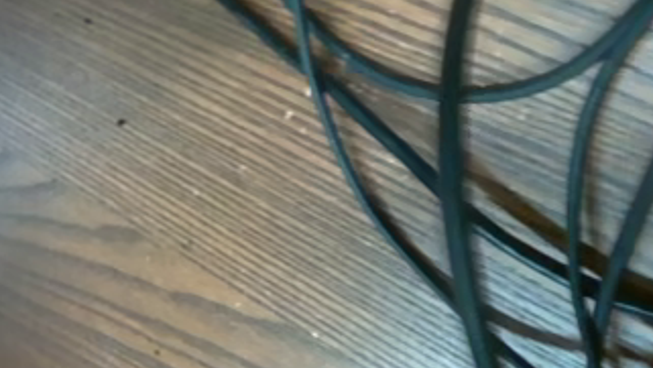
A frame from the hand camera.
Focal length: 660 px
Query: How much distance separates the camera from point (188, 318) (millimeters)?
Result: 253
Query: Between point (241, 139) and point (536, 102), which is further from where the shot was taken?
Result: point (241, 139)
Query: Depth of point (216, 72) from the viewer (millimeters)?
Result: 216
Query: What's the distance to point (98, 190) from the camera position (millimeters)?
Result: 264
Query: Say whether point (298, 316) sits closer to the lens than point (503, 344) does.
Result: Nope.
